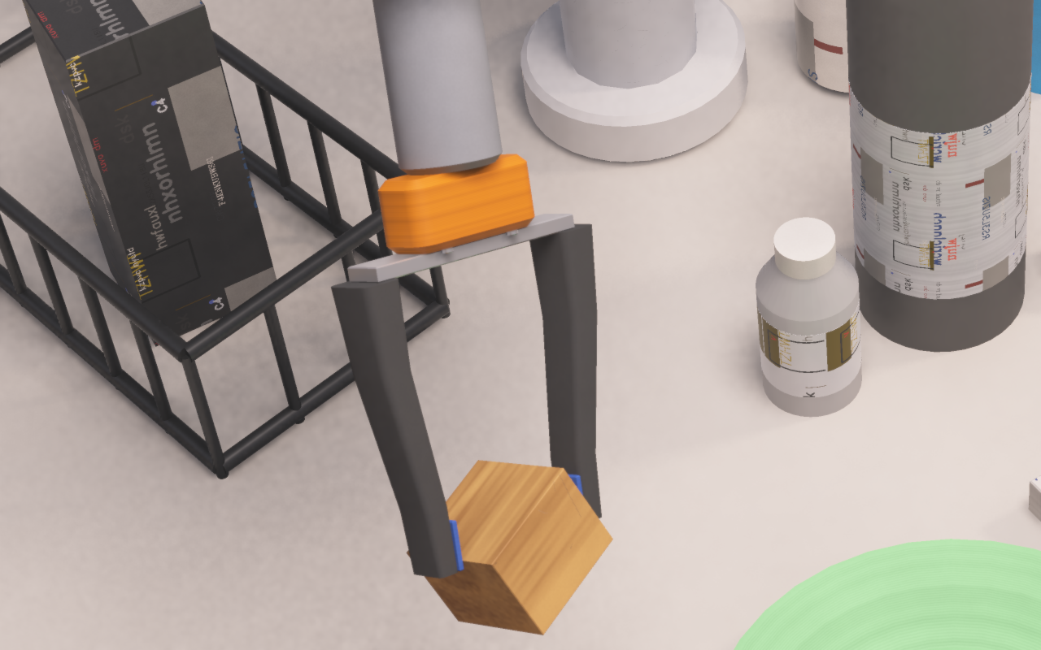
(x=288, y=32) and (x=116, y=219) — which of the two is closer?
(x=116, y=219)

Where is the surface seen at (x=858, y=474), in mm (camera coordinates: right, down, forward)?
(169, 74, 1343)

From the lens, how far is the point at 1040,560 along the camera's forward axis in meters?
1.266

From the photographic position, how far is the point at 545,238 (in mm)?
1071

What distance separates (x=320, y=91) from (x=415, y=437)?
0.605 m

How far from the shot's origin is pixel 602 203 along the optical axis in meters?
1.496

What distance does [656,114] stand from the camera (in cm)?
149.0

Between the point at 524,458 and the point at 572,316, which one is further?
the point at 524,458

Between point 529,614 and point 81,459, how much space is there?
1.453 ft

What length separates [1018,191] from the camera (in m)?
1.334

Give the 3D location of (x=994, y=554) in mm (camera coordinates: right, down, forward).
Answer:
(224, 109, 1272)

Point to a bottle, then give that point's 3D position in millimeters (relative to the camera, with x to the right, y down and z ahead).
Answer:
(808, 322), at (141, -1, 1320)

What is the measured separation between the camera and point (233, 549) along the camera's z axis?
4.451 feet

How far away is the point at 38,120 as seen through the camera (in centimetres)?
159.9

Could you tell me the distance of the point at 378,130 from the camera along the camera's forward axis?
1558mm

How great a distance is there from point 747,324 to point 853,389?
0.078 metres

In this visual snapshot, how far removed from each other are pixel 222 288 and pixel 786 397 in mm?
314

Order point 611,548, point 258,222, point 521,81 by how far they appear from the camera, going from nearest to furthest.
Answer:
point 611,548, point 258,222, point 521,81
